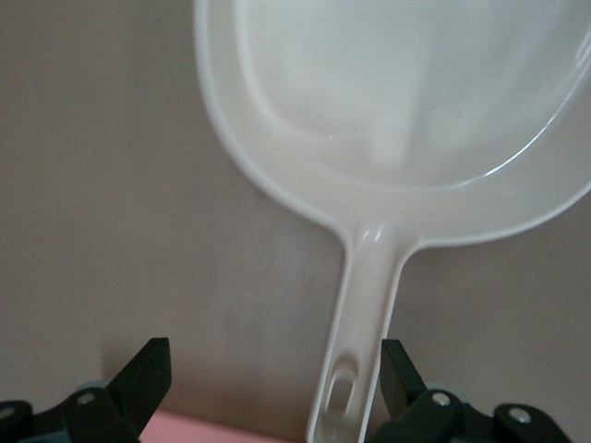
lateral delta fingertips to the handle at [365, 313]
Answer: 5.5 cm to the right
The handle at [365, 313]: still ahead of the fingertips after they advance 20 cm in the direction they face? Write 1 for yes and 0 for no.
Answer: 0
